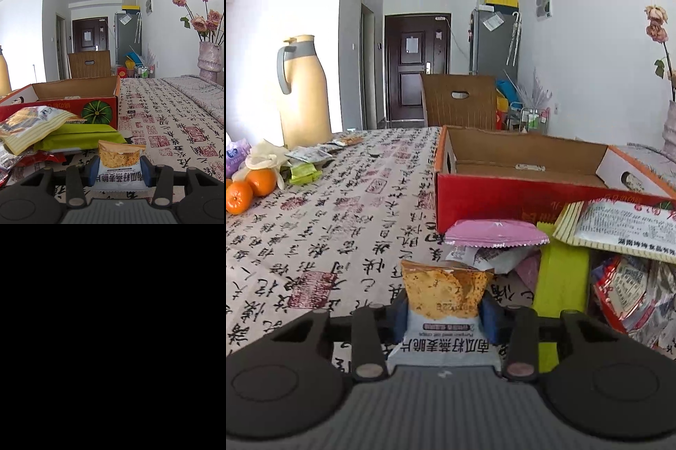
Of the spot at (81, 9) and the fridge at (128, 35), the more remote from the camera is the spot at (81, 9).
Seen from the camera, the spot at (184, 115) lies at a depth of 0.34 m.
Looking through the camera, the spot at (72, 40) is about 4.34 m away.
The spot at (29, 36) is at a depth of 2.33 m.
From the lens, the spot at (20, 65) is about 2.54 m away.
